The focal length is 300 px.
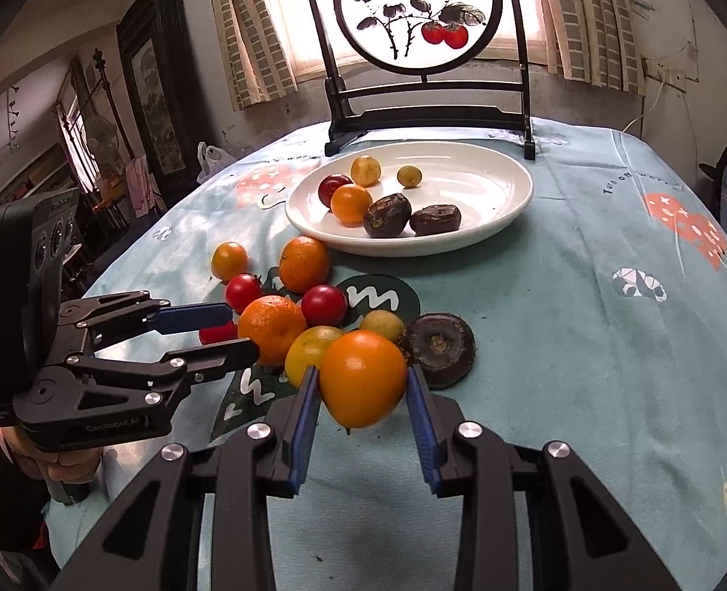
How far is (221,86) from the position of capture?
118.8cm

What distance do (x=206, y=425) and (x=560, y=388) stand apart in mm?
220

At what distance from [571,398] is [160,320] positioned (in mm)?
251

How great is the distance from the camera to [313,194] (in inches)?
13.22

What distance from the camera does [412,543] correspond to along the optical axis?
0.10 m

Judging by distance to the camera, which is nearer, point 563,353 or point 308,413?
point 308,413

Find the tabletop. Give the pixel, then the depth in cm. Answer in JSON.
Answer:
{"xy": [589, 369], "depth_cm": 13.8}

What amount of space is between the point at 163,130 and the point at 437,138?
1657 millimetres

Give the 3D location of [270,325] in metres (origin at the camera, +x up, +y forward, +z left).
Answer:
(-0.018, 0.176, 0.056)

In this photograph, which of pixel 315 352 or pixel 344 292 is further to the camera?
pixel 344 292

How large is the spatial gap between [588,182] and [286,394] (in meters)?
0.39

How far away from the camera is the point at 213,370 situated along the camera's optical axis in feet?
0.45

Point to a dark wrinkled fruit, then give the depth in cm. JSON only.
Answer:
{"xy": [441, 347], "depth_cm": 16.0}

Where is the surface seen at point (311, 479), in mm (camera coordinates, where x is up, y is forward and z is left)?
(-96, 135, 28)

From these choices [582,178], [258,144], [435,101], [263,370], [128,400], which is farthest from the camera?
[258,144]

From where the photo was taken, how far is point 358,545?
0.10 meters

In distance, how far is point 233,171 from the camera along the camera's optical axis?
1.749ft

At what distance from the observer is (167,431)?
9.9 cm

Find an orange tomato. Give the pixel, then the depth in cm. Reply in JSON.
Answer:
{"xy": [363, 377], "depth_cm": 10.7}

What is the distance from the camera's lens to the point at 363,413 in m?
0.11
